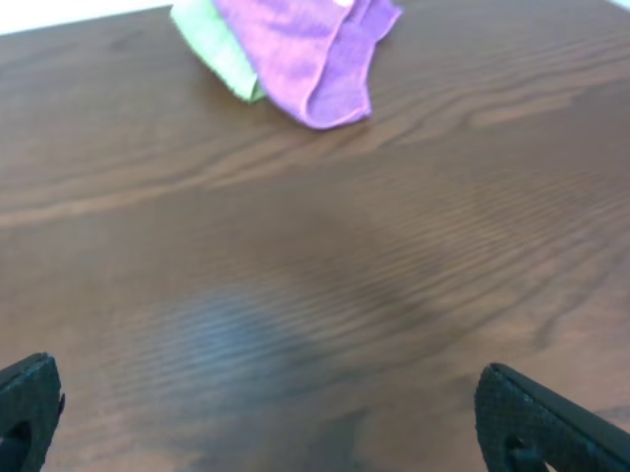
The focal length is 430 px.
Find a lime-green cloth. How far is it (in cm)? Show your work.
Pixel: (203, 27)
Opposite edges: (202, 59), (236, 38)
Size in pixels = √((236 - 202)² + (59 - 38)²) = 40 px
Physical size ≈ 3.5 cm
Distance = focal length · physical size / size in pixels = 430 · 3.5 / 40 = 37.6 cm
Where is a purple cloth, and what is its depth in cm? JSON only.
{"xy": [309, 39], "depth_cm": 36.2}
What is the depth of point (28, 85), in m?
0.430
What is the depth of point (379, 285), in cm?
25.7
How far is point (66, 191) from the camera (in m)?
0.326
